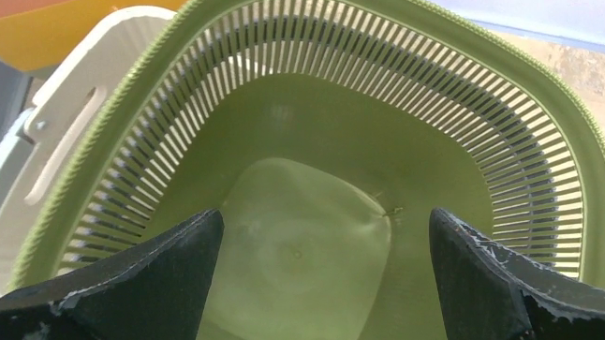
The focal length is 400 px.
Robot, is the green basket at x=318, y=108 under 300 mm from your finger tips?
=> Yep.
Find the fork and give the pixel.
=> No fork in view.
